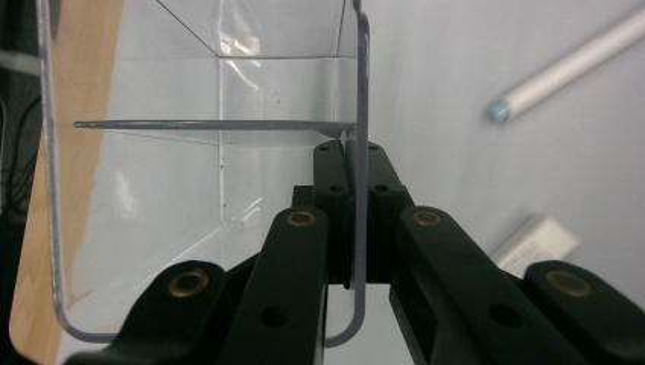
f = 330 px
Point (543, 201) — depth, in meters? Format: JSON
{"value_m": 0.179}
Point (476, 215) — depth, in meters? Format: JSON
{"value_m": 0.190}
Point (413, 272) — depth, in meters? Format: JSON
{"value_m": 0.070}
